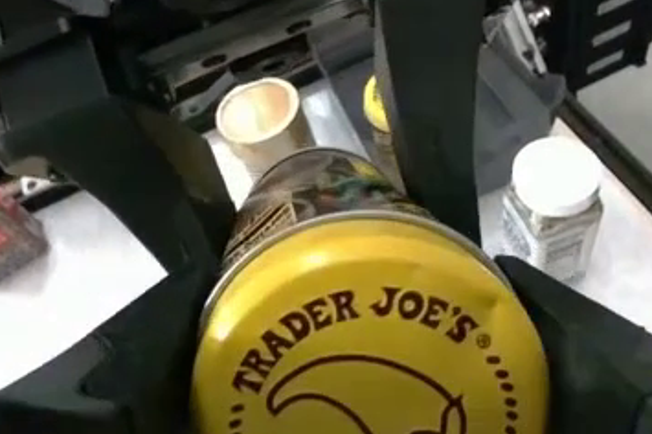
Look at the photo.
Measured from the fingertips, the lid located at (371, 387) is 3.6 centimetres away.
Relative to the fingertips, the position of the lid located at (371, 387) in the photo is lower.
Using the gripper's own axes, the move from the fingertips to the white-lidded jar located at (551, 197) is 12.3 centimetres to the right, 5.6 centimetres down and 19.4 centimetres forward.
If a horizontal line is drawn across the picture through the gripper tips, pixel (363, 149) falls above it.
